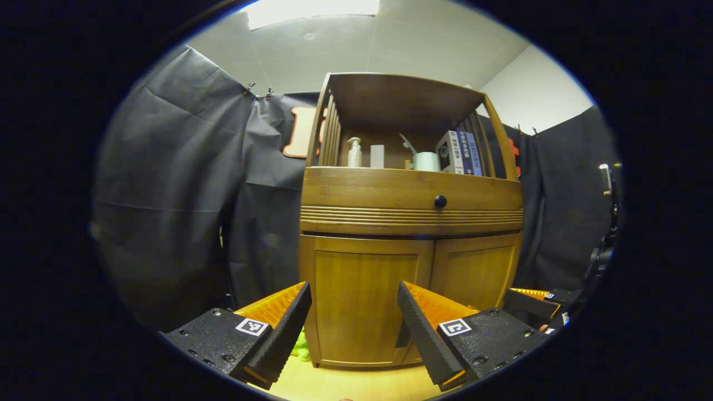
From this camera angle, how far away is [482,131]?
51.5 cm

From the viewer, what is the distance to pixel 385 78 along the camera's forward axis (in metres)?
0.470

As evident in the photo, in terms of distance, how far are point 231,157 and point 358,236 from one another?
2.122ft

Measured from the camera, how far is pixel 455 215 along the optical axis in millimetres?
316

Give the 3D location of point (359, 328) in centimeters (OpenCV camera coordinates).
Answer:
(0.5, 31.7, 30.9)

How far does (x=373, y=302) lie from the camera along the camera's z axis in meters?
0.315

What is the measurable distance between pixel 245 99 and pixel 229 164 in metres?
0.477

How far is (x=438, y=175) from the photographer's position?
12.85 inches

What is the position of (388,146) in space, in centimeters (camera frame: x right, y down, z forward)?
(13.5, -28.5, 73.0)

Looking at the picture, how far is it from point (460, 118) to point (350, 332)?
95.8 centimetres

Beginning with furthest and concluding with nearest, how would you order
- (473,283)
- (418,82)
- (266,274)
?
1. (266,274)
2. (418,82)
3. (473,283)

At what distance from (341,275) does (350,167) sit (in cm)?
23.8

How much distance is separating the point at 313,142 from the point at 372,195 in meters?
0.216

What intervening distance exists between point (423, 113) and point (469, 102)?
0.221 metres

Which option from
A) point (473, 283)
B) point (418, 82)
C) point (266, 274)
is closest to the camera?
point (473, 283)

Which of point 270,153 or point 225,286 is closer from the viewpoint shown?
point 225,286

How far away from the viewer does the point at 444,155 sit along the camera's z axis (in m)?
0.624

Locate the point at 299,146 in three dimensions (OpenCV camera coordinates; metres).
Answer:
(-0.269, -0.303, 0.761)

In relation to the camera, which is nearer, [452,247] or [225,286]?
[452,247]

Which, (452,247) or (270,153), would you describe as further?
(270,153)

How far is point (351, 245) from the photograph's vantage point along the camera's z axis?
1.062ft

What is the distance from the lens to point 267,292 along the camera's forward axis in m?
0.619

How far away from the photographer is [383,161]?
65.8 cm
